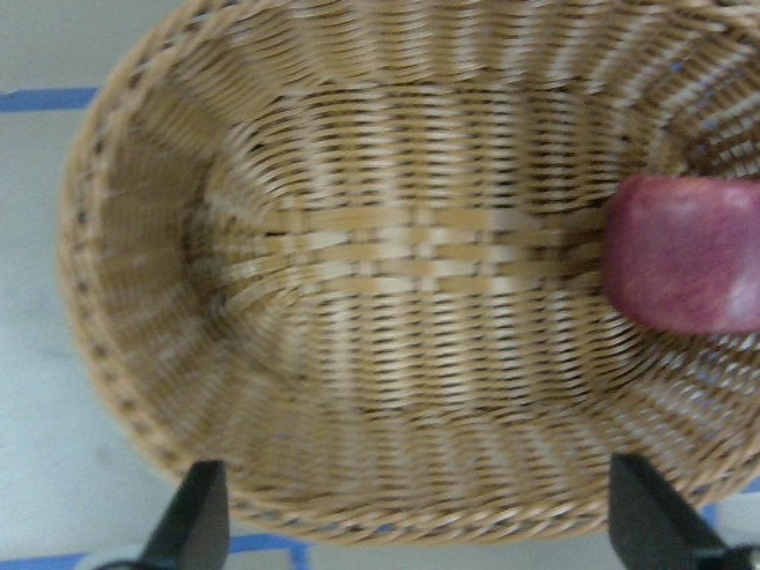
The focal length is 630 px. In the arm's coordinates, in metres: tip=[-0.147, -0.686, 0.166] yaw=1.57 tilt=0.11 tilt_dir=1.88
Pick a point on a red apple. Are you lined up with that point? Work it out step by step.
Red apple: at (694, 260)
Where the gripper would land: (360, 338)
Gap right in the image ≈ 0.135 m
Gap up in the image ≈ 0.041 m
Image right, in the arm's axes = (cos(yaw), sin(yaw)) = (cos(1.57), sin(1.57)) = (0.001, 1.000)
Image up, in the arm's axes = (-sin(yaw), cos(yaw)) = (-1.000, 0.001)
Move = gap right × image right + gap up × image up = 0.135 × (0.001, 1.000) + 0.041 × (-1.000, 0.001) = (-0.041, 0.135) m
Target = tip + move = (-0.147, -0.686) + (-0.041, 0.135) = (-0.188, -0.551) m
Distance to move = √((-0.041)² + 0.135²) = 0.141 m
Lined up (within 0.02 m)? 0.141 ≥ 0.02, so no
